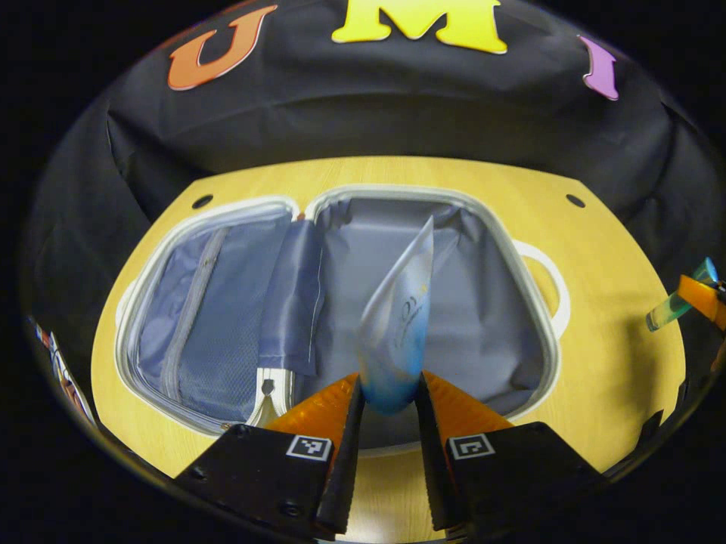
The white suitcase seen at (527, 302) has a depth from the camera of 0.167m.
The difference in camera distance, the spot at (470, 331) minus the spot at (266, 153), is -0.237m.
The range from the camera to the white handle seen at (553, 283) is 0.230m.
